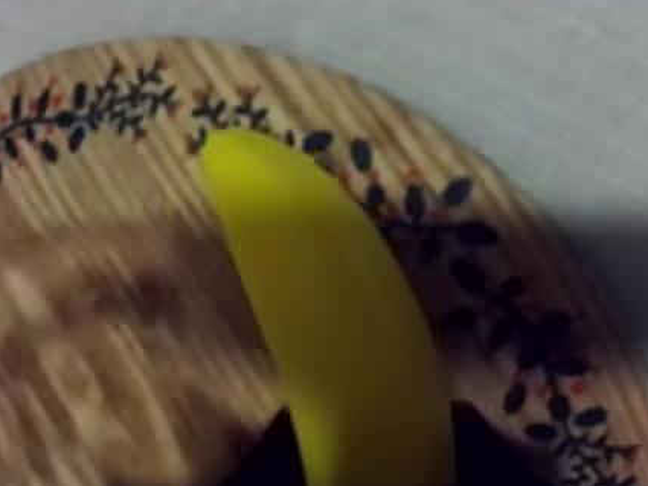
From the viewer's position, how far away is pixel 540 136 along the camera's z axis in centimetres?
13.1

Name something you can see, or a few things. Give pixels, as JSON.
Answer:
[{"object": "board", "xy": [51, 338]}, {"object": "banana", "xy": [339, 338]}]

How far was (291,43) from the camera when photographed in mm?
143

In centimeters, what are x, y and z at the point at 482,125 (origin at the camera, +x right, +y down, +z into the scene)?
(3.7, -2.8, 13.4)

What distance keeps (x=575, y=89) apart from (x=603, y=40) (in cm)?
1.5

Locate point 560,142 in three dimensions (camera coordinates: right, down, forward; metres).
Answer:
(0.056, -0.024, 0.131)

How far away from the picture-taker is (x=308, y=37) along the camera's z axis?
0.14m

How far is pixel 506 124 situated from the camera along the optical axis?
0.436ft

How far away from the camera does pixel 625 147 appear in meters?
0.13

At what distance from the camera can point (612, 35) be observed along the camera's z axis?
12.6 centimetres

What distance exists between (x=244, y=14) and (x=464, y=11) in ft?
0.19

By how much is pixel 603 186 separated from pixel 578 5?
1.81 inches

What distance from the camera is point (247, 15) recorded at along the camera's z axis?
14.7 cm

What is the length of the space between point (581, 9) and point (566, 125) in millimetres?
31

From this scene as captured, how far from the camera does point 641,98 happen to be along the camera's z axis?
12.6cm
